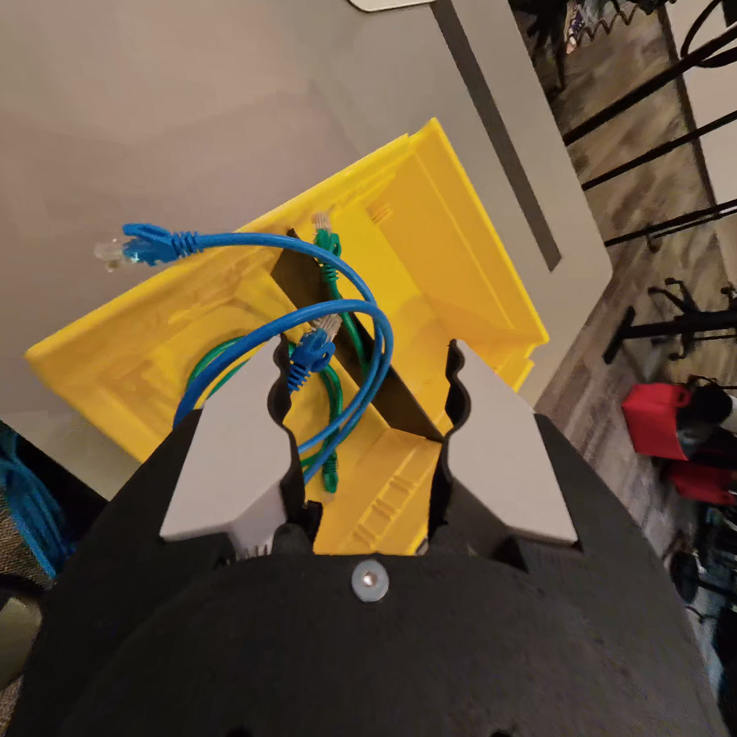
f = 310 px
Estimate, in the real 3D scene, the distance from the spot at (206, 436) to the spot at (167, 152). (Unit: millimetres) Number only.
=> 257
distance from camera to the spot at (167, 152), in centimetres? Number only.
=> 23.0
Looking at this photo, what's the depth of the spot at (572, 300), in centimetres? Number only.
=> 51.4
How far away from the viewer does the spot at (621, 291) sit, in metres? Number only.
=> 2.194
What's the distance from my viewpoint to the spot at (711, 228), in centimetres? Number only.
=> 335.5
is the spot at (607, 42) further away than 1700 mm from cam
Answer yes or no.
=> Yes
